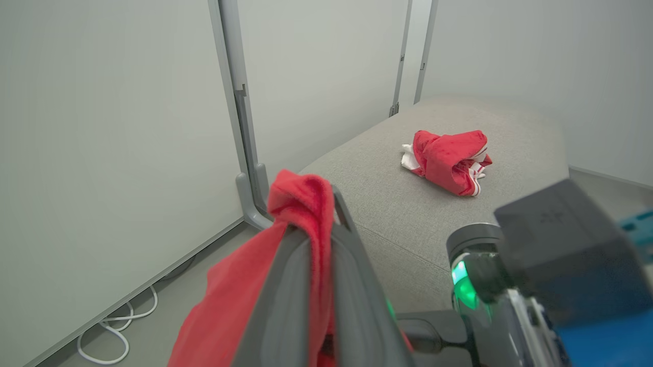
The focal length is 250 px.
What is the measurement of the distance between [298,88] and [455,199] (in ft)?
2.079

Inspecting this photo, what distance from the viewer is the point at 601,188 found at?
39.64 inches

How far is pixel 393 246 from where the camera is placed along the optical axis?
41.4 centimetres

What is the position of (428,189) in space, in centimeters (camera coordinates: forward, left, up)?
(48.8, -19.8, -2.7)

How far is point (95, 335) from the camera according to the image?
23.02 inches

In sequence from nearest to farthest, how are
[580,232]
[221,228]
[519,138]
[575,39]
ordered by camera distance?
[580,232] → [519,138] → [221,228] → [575,39]

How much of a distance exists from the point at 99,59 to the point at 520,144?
0.969m

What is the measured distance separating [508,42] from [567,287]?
137.4cm

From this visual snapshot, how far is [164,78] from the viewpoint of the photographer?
53.0cm

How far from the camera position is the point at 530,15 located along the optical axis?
983mm

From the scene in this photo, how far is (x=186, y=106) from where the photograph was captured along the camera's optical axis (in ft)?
1.931

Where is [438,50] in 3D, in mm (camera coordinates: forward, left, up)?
(1271, -573, 649)

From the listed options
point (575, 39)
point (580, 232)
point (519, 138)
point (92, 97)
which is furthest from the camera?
point (575, 39)

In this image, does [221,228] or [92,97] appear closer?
[92,97]

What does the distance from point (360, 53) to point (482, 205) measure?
2.914ft

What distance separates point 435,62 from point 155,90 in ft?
4.235

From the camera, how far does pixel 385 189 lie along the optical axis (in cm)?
49.7

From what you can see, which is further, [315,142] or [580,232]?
[315,142]

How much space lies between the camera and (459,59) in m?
1.222

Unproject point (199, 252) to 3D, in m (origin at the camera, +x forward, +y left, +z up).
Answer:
(0.751, 0.391, -0.233)

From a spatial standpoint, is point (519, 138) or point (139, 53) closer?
point (139, 53)

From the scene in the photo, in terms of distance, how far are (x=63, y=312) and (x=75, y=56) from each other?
0.529m

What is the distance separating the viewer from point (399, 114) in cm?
94.8
